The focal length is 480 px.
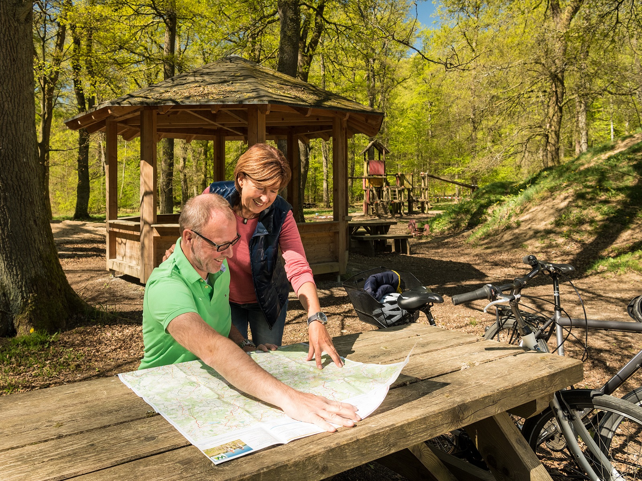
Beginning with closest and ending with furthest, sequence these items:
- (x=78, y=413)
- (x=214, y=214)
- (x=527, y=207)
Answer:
(x=78, y=413) → (x=214, y=214) → (x=527, y=207)

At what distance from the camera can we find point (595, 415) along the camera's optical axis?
267cm

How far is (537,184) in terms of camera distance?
15.6 metres

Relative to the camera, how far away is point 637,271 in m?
9.30

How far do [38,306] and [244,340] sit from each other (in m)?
4.34

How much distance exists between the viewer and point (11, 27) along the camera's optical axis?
5.65 metres

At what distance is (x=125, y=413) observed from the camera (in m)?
1.64

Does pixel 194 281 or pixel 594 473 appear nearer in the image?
pixel 194 281

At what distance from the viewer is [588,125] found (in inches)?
1198

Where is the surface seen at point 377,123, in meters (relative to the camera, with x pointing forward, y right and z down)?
(10.90, 1.28, -2.65)

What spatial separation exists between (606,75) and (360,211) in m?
16.7

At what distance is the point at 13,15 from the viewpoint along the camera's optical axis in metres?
5.65

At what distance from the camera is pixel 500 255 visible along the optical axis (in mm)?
12898

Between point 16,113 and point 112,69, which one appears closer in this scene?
point 16,113

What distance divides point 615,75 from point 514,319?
15936 millimetres

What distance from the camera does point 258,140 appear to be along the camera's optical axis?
344 inches

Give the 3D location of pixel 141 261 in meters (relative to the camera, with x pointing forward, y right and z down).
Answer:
(9.22, -3.44, 0.40)

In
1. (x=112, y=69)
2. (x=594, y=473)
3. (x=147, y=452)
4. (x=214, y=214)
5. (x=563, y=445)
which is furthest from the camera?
(x=112, y=69)

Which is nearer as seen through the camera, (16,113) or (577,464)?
(577,464)

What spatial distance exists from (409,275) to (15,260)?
4.64m

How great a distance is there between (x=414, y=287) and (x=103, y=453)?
8.45 feet

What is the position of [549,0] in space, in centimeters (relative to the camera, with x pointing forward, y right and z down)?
(1280, 608, -640)

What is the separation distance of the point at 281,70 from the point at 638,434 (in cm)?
1060
